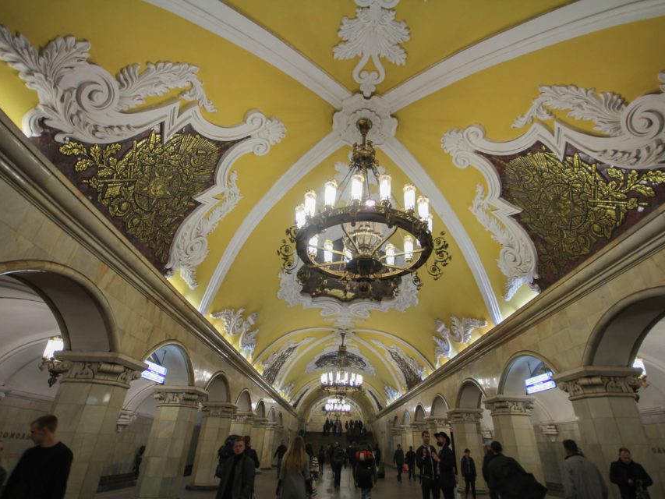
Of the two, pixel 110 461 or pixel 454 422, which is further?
pixel 110 461

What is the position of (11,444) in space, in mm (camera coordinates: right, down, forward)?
(-6904, 4193, 7951)

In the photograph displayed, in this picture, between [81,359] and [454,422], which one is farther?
[454,422]

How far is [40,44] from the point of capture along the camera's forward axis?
10.4 feet

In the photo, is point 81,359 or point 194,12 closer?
point 194,12

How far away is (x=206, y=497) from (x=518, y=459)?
6.63 meters

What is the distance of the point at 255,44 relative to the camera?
4131mm

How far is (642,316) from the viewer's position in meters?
4.22

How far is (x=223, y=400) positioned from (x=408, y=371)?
7.84 meters

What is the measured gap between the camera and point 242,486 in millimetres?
3698

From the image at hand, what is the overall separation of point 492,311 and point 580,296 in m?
2.43

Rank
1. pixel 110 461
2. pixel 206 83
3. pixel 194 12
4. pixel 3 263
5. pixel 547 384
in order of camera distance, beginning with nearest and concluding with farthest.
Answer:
pixel 3 263, pixel 194 12, pixel 206 83, pixel 547 384, pixel 110 461

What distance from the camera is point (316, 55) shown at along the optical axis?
173 inches

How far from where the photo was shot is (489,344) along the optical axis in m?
7.41

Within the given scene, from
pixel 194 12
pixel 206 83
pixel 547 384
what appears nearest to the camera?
pixel 194 12

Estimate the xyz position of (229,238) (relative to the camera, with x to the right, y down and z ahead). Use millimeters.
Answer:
(-1919, -212, 6755)

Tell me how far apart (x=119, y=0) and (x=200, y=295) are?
4957 millimetres

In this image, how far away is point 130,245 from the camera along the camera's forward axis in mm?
4724

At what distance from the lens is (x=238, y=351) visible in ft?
31.8

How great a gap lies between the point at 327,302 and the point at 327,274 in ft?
24.2

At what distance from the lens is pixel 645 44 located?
322 centimetres

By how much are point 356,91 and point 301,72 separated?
31.1 inches

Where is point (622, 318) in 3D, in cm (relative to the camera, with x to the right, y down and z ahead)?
(362, 86, 428)
